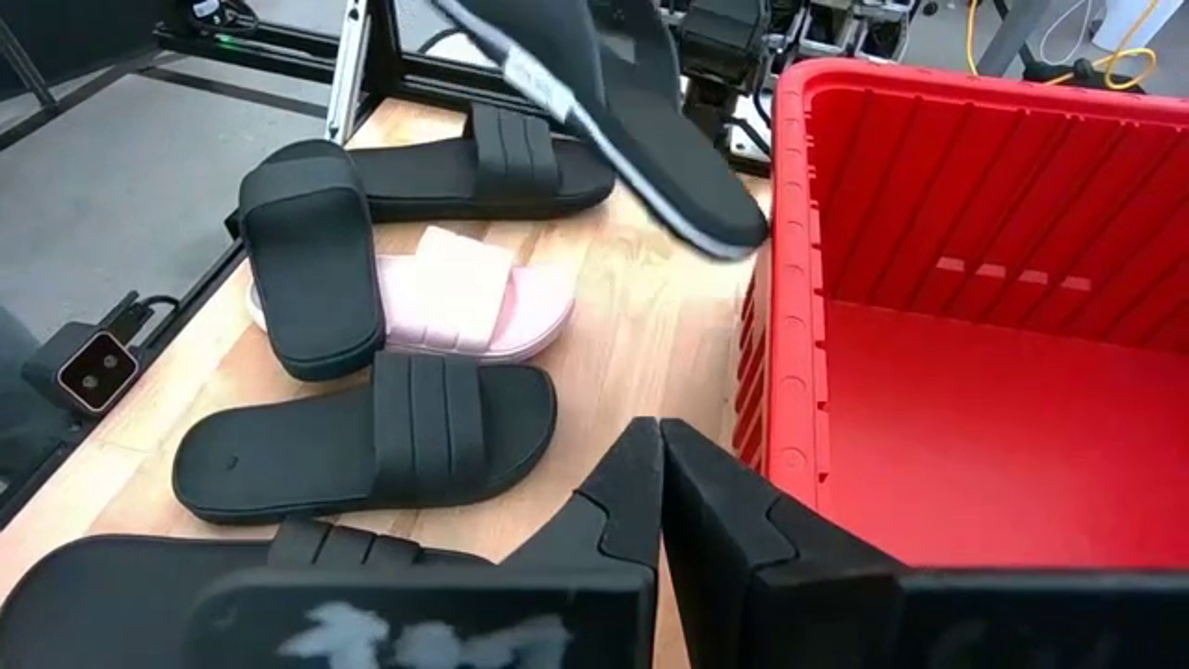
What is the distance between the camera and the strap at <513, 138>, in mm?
549 mm

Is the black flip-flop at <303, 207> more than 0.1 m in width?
No

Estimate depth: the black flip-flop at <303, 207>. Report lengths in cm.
44.5 cm

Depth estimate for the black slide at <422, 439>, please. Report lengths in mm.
361 mm

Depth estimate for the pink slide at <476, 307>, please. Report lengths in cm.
44.4 cm

